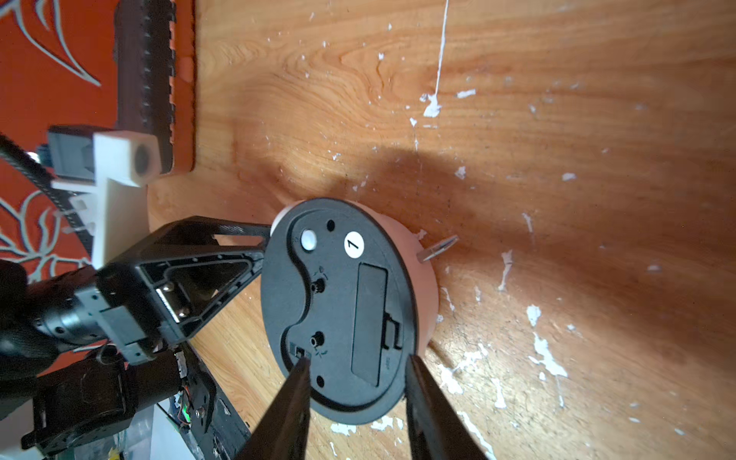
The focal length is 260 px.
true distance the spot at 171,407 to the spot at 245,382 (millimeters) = 238
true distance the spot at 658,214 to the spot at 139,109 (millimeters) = 494
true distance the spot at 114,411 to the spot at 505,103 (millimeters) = 482
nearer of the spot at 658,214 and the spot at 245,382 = spot at 658,214
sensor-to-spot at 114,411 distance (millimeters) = 302
